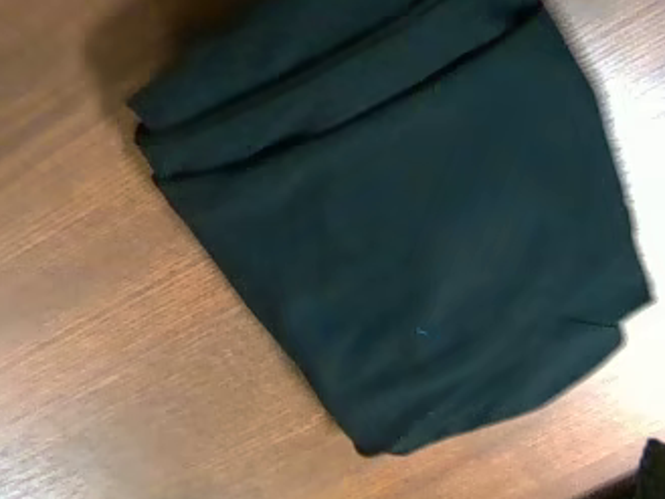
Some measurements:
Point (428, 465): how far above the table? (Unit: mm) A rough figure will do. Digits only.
0
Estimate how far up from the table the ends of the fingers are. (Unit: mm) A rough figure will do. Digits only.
206
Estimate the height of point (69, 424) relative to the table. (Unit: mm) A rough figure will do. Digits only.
0
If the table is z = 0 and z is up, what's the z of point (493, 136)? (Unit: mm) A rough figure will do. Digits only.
20
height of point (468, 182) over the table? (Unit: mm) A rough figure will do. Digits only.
20
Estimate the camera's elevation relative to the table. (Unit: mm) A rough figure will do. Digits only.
279
